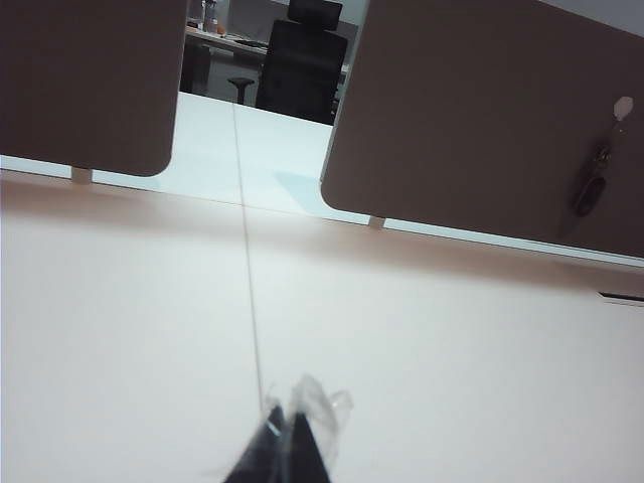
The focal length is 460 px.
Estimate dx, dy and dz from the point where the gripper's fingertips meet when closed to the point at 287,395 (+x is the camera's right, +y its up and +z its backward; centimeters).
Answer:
(-2.2, -7.4, -24.0)

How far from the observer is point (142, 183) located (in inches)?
24.42

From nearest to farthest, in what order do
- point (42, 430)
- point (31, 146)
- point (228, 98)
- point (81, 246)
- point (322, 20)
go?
point (42, 430), point (81, 246), point (31, 146), point (322, 20), point (228, 98)

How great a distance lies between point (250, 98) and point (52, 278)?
9.825 feet

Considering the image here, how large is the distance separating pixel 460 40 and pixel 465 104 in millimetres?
81

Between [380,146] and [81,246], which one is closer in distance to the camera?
[81,246]

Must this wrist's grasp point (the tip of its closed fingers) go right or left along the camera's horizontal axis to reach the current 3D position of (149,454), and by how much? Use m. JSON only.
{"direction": "left", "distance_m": 0.097}

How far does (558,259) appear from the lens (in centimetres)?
77.0

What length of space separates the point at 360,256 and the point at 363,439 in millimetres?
292

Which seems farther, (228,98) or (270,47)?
(228,98)

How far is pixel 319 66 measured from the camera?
9.069 ft

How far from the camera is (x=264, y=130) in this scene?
106.6 centimetres

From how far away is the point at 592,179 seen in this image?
0.708 m

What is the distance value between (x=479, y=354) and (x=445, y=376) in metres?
0.063

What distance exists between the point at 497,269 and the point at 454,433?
0.363 metres

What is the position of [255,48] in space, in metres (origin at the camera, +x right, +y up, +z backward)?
(-0.564, 1.450, -3.427)

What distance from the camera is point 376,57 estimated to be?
0.565 metres

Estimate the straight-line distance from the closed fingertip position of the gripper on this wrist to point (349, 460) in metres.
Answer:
0.233

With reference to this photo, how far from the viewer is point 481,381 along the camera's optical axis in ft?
1.357

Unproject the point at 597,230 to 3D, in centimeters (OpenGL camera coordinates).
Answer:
(44.7, 2.0, -77.1)

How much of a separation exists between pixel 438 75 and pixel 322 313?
350 millimetres

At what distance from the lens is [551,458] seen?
349mm

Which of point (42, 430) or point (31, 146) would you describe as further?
point (31, 146)

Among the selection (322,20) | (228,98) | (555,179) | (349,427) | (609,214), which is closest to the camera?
(349,427)

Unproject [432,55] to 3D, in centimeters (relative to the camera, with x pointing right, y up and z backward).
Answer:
(12.8, 23.5, -57.6)

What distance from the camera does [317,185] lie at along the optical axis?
0.799 meters

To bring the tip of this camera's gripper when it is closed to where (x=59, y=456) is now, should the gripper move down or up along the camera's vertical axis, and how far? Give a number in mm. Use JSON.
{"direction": "down", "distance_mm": 82}
